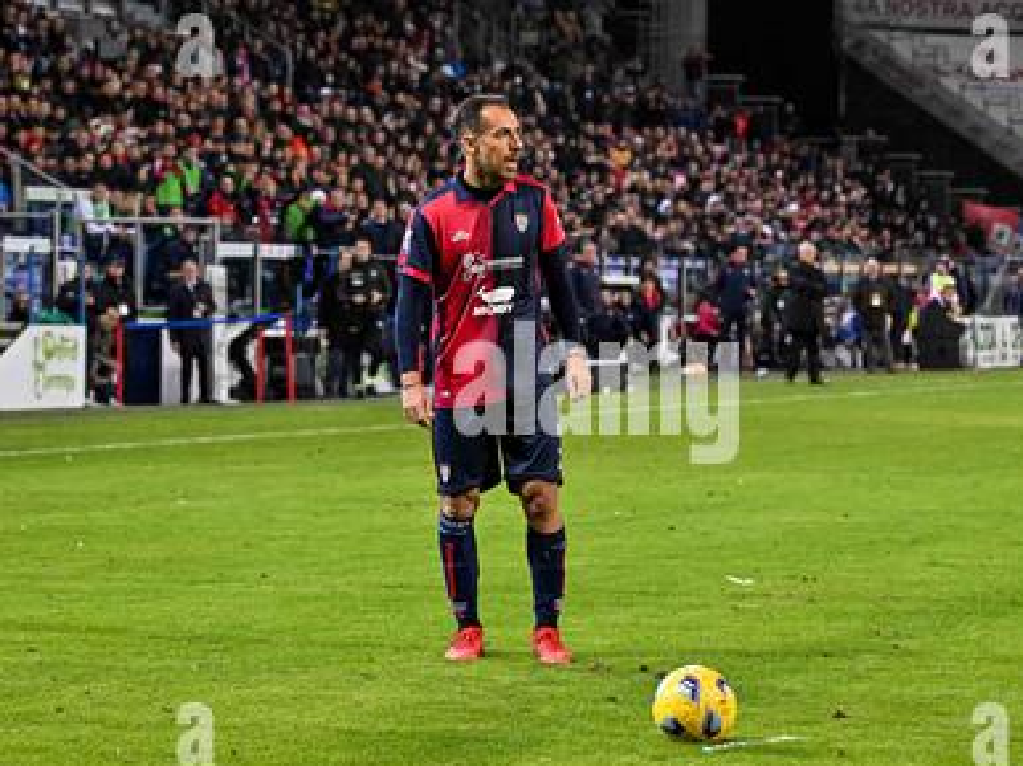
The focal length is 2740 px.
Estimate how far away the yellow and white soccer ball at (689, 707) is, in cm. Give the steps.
Opposite edges: (651, 703), (738, 703)
True size ≈ 32.3 cm
Apparent size = 738 - 651 = 87 px
Distance = focal length × true size / apparent size = 2740 × 32.3 / 87 = 1017.3 cm
